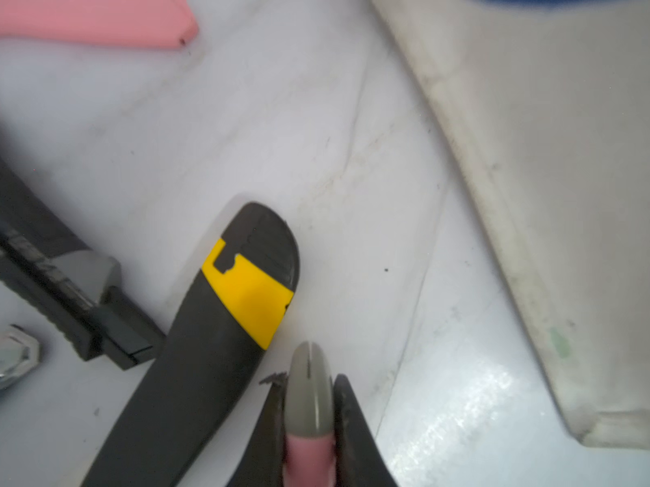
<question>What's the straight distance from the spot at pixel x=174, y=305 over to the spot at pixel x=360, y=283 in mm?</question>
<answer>83</answer>
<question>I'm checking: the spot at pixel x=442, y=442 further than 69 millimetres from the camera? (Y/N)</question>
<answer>Y</answer>
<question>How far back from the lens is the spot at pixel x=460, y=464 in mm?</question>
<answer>117</answer>
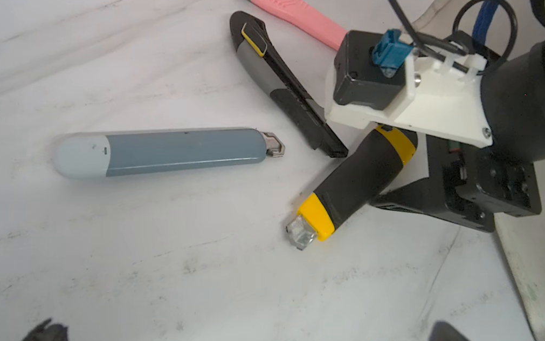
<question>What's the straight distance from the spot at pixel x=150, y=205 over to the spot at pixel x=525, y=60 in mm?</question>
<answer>233</answer>
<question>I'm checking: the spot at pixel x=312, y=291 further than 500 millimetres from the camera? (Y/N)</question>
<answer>N</answer>
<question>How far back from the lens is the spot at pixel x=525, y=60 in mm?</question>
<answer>194</answer>
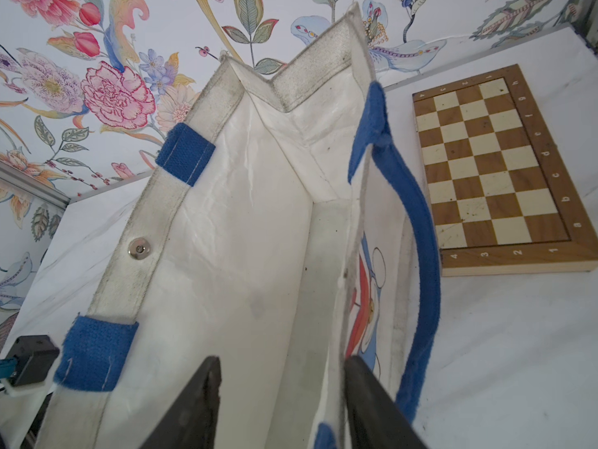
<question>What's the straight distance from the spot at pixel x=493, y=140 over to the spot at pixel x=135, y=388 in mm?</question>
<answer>405</answer>
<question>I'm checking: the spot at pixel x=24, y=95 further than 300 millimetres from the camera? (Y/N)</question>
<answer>Y</answer>
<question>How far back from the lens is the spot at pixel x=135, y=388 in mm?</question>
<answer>177</answer>
